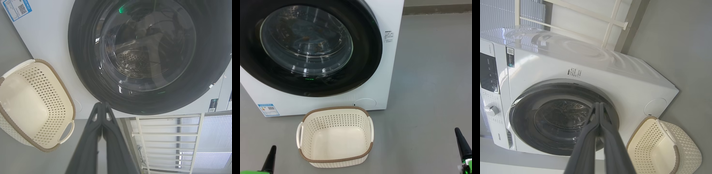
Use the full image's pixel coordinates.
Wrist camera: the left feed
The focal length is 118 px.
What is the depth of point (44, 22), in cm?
37.4
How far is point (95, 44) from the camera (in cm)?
37.8
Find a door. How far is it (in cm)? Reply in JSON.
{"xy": [86, 48], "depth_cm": 36.8}
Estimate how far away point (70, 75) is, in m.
0.463
